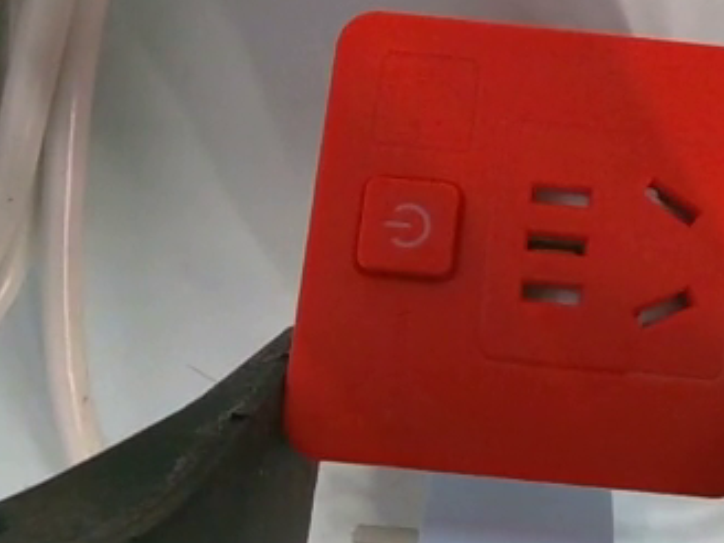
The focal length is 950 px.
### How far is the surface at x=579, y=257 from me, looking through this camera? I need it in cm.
Maybe 11.7cm.

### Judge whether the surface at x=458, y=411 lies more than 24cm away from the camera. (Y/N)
N

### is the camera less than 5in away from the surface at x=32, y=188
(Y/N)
N

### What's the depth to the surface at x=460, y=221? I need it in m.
That's 0.120m.

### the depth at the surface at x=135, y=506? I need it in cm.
It's roughly 8.6cm from the lens.

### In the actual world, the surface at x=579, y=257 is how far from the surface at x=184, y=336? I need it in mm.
Roughly 121mm in a straight line.

